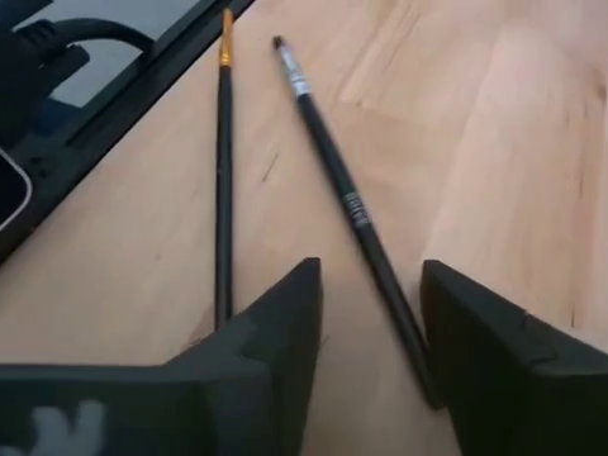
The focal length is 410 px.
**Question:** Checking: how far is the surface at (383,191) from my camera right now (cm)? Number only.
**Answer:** 10.9

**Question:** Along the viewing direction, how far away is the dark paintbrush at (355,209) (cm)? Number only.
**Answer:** 10.3

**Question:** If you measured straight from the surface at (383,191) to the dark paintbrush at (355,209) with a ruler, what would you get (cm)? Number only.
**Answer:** 1.1

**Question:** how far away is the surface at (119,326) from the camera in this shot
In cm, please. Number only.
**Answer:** 9.5

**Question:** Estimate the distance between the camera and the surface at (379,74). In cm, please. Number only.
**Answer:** 12.9

